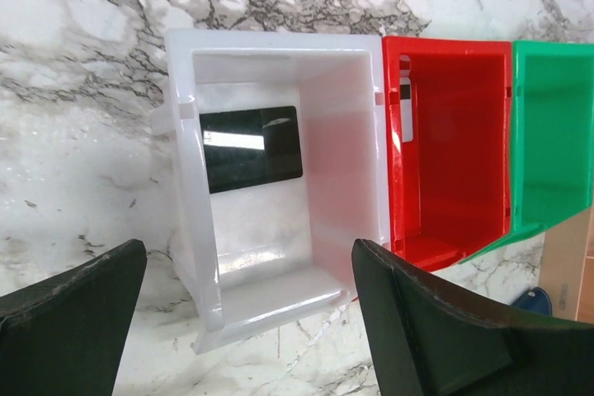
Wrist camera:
sideways alignment to the white bin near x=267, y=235 (mm) ... right: 8
forward gap from the jaw tips along the gripper's axis to the white bin (mm) ... 73
